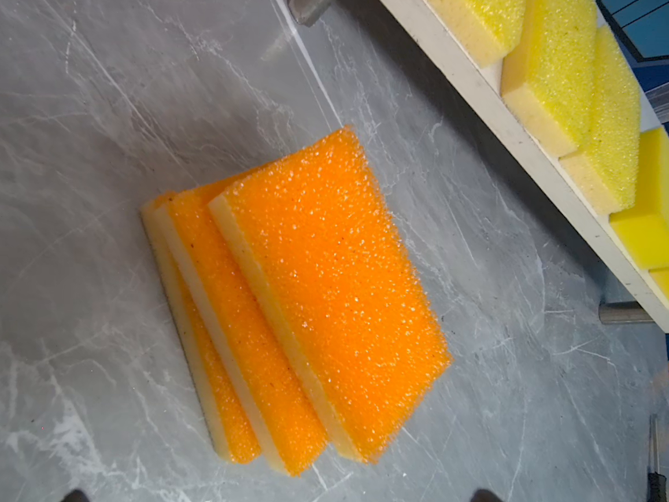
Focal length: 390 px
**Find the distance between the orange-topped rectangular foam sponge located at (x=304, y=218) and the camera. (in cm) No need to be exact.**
About 15 centimetres from the camera.

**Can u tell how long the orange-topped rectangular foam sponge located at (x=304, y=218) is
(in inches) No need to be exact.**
Roughly 4 inches at its longest.

